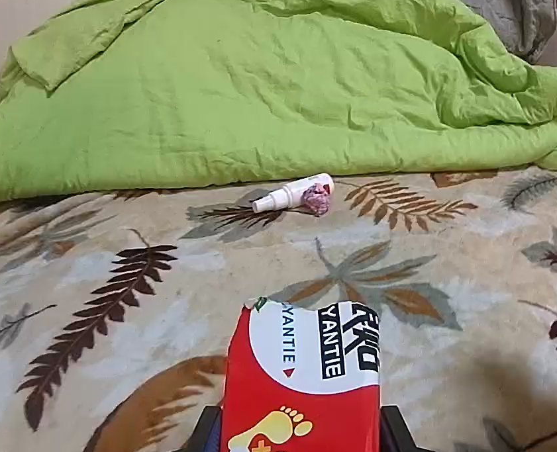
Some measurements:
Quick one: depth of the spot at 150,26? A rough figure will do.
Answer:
62cm.
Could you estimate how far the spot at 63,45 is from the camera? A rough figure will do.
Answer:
59cm.
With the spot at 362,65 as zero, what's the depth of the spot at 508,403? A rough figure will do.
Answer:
-46cm.
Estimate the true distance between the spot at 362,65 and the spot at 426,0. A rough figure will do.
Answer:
22cm.
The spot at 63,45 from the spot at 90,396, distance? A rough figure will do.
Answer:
61cm.
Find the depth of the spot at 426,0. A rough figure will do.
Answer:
67cm.
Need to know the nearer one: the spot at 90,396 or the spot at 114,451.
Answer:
The spot at 114,451.
